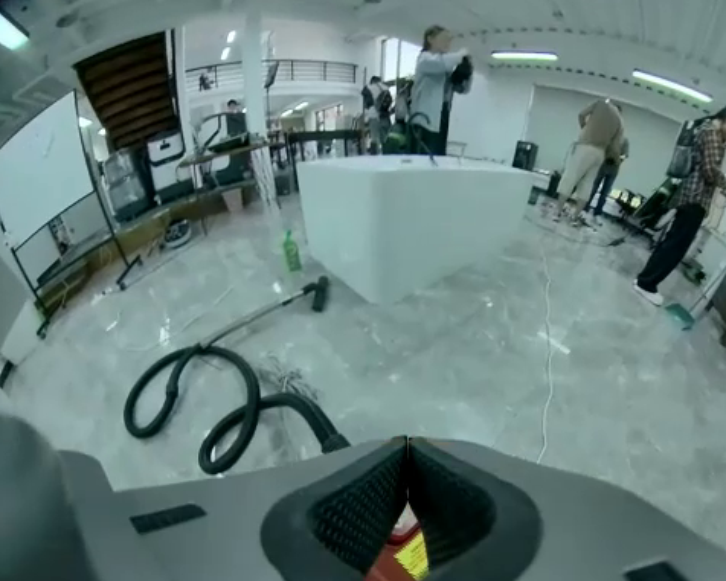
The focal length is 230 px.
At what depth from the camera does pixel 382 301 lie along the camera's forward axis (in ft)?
3.55

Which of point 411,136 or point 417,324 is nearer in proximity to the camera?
point 417,324

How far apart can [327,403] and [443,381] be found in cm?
40.4

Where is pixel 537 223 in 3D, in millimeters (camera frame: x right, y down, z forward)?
(2010, -868, 2242)

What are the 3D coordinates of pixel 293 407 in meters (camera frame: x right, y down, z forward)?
(-0.174, 0.274, 0.510)

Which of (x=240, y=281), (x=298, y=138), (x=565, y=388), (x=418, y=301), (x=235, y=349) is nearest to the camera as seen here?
(x=565, y=388)

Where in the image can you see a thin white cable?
[548,343]

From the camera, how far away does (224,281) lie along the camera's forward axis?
1452 millimetres

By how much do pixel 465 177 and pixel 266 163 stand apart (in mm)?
3162

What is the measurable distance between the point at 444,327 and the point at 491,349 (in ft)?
0.74

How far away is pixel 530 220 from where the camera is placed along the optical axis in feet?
7.54

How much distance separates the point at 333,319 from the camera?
1050 mm

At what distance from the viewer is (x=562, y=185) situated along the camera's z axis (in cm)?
226.5

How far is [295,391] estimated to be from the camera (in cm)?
72.0

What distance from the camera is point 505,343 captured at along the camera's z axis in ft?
2.71

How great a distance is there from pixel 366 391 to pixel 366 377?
5.6 centimetres

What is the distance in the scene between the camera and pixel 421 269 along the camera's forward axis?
111.6 cm

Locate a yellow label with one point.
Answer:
[406, 554]

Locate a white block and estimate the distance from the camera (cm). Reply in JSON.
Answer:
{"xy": [403, 221], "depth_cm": 91.2}

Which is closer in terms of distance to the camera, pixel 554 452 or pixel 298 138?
pixel 554 452
